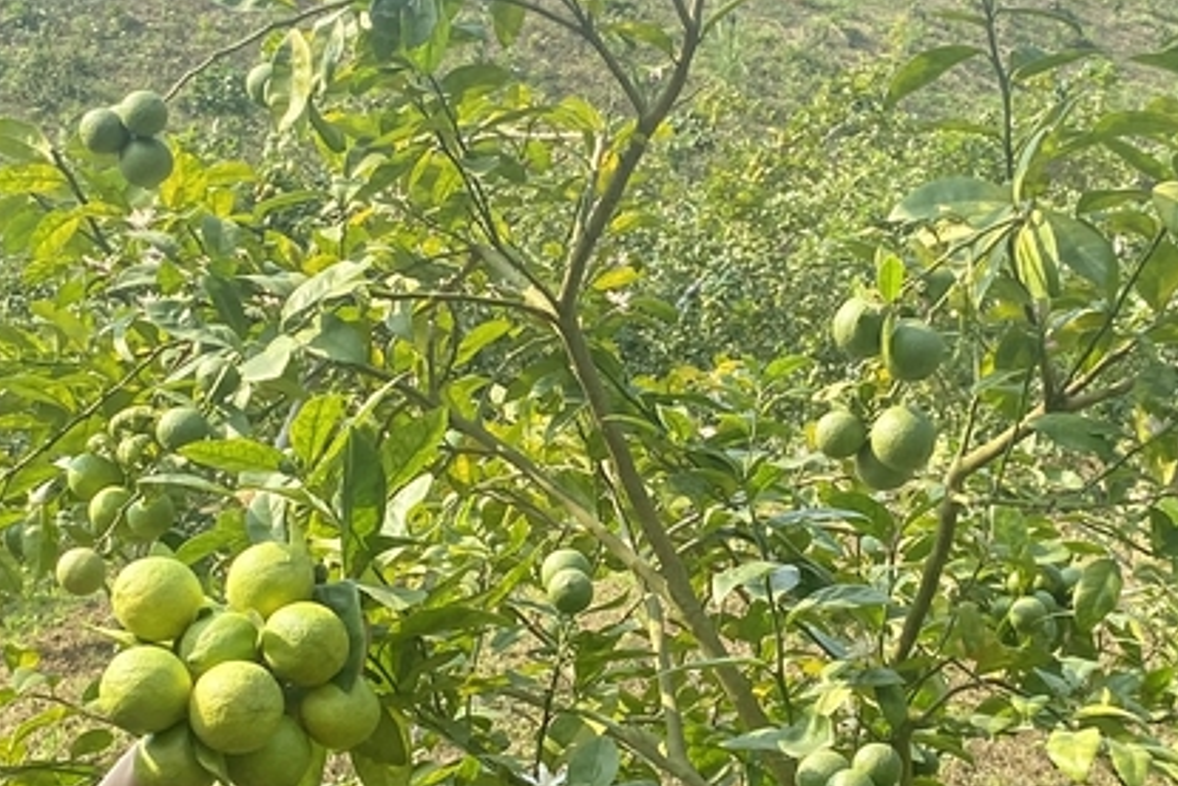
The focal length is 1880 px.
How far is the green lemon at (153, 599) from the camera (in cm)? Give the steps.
Edge pixels: (108, 600), (210, 600)
Real size ≈ 6.0 cm
Size in pixels = 210 - 108 = 102 px
Depth = focal length × real size / size in pixels = 1880 × 6.0 / 102 = 110.6 cm
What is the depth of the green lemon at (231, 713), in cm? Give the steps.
Edge pixels: (188, 707), (285, 707)
Real size ≈ 5.3 cm
Size in pixels = 285 - 188 = 97 px
Depth = focal length × real size / size in pixels = 1880 × 5.3 / 97 = 102.7 cm
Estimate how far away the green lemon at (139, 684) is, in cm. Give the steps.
Edge pixels: (97, 690), (192, 690)
Real size ≈ 5.3 cm
Size in pixels = 192 - 97 = 95 px
Depth = focal length × real size / size in pixels = 1880 × 5.3 / 95 = 104.9 cm
